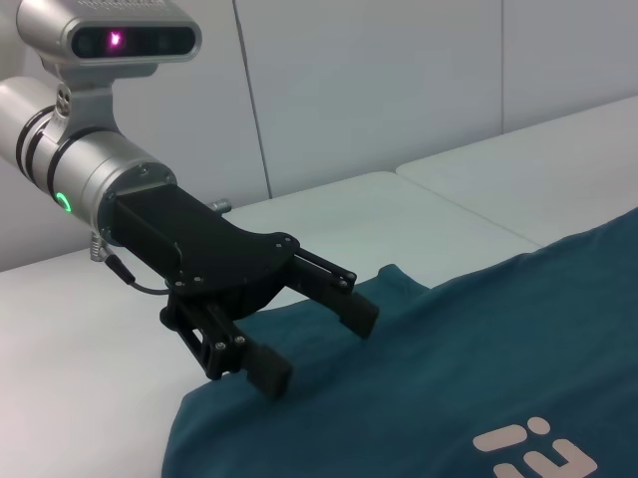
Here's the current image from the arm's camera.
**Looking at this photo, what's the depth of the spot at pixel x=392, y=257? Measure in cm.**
63.9cm, roughly.

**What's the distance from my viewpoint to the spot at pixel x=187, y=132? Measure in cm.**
Roughly 78.3cm.

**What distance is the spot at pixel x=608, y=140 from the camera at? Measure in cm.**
Depth: 86.7cm.

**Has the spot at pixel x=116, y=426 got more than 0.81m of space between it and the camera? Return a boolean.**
false

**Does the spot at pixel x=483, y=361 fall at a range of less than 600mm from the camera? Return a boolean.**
true

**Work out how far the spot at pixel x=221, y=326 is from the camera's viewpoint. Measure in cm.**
29.9cm.

